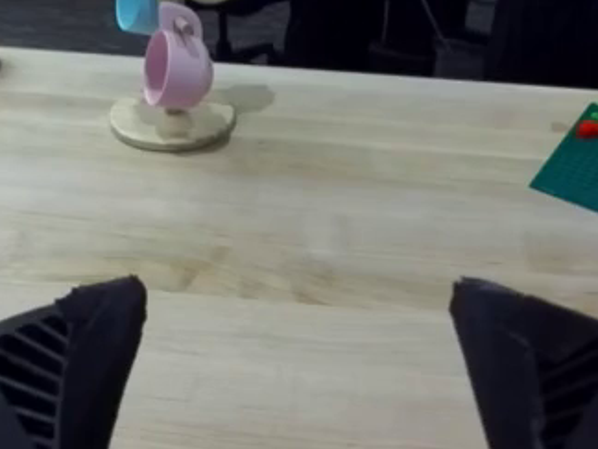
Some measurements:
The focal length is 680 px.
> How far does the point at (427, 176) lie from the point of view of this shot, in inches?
20
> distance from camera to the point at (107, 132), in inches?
21
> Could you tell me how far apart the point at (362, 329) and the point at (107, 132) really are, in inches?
11
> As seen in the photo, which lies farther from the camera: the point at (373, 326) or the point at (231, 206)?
point at (231, 206)
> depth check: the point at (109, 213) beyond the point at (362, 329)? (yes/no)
yes
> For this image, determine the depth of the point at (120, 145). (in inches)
21
